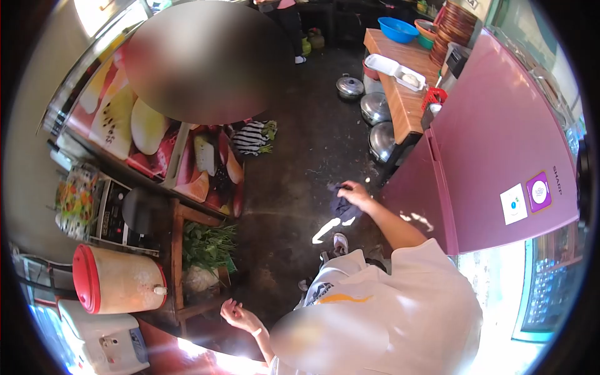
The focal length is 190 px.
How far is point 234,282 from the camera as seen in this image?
115.9 cm

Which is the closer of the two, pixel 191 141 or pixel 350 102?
pixel 191 141

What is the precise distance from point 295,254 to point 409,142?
1.067 m

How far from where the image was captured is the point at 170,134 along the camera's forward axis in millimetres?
675

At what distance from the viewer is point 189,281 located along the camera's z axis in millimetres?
945

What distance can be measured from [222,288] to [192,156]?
0.909m

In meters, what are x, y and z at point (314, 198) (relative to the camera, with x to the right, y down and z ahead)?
(0.132, 0.126, 1.525)

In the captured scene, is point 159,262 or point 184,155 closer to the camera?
point 159,262

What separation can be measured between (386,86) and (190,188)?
1.253 meters

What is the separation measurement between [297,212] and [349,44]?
2.346m

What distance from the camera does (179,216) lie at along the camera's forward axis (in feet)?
2.524

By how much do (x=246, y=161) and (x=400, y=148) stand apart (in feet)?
3.997

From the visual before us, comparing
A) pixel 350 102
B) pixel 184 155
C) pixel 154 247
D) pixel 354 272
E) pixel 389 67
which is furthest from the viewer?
pixel 350 102

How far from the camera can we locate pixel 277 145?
5.620ft

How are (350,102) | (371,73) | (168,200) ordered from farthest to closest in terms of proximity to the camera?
1. (350,102)
2. (371,73)
3. (168,200)

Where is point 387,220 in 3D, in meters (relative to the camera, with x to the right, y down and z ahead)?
(0.217, 0.091, 0.425)

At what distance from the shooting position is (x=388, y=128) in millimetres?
1379

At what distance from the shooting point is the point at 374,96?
1.589 metres

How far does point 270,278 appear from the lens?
4.075 feet

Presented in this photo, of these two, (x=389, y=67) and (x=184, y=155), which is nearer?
(x=184, y=155)

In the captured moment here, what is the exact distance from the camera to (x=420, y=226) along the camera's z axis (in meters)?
1.433

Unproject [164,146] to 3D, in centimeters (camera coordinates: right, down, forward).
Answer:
(-54.3, -14.5, 63.3)

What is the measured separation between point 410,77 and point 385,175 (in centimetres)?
72.5
